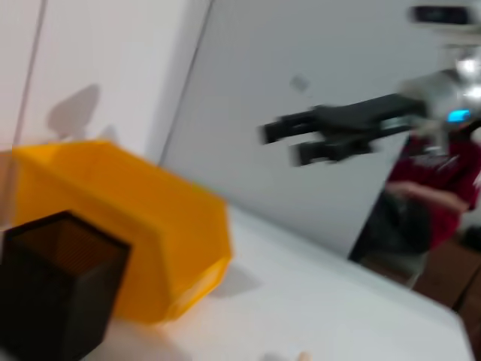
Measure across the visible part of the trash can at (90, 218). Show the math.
Actual size ≈ 23.4 cm
Endpoints: (17, 182), (219, 281)
Size in pixels = √((219 - 17)² + (281 - 182)²) = 225 px
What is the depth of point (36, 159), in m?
0.433
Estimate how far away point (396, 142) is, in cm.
75.5
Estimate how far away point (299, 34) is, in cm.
75.8
